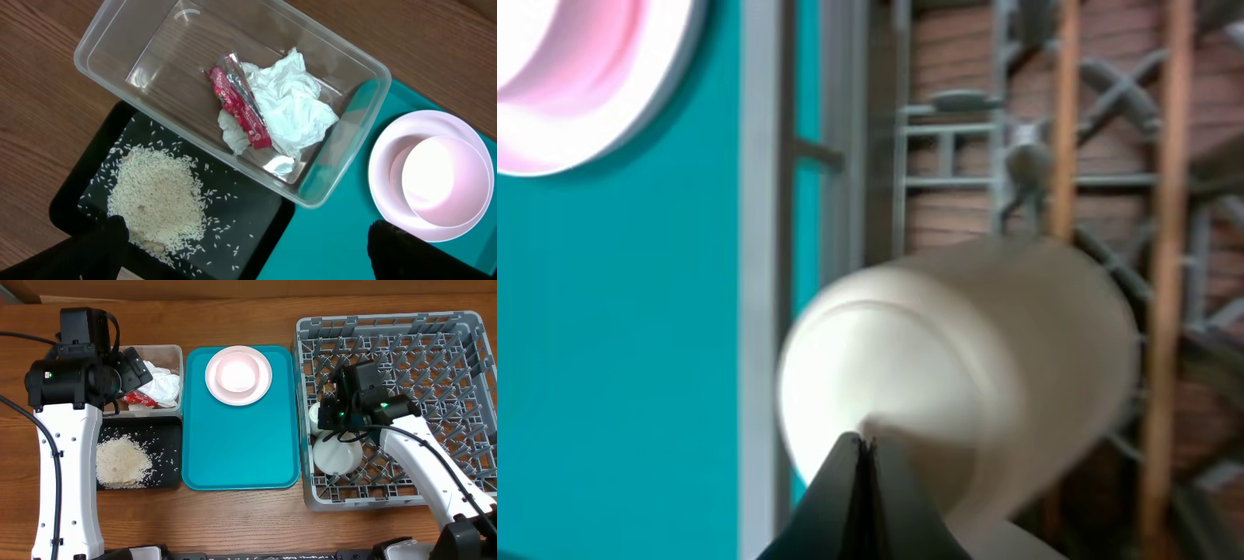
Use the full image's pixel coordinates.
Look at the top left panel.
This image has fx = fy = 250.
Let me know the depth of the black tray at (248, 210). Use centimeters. I'd estimate 36.1 centimeters.
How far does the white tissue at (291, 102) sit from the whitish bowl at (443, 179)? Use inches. Best guess: 10.1 inches.
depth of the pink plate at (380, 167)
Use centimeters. The depth is 36.6 centimeters.
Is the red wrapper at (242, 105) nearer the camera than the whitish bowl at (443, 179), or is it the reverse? The red wrapper sits closer.
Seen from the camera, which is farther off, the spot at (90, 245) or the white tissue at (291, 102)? Farther: the white tissue at (291, 102)
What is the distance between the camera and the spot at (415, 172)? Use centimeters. 37.1 centimeters, roughly.
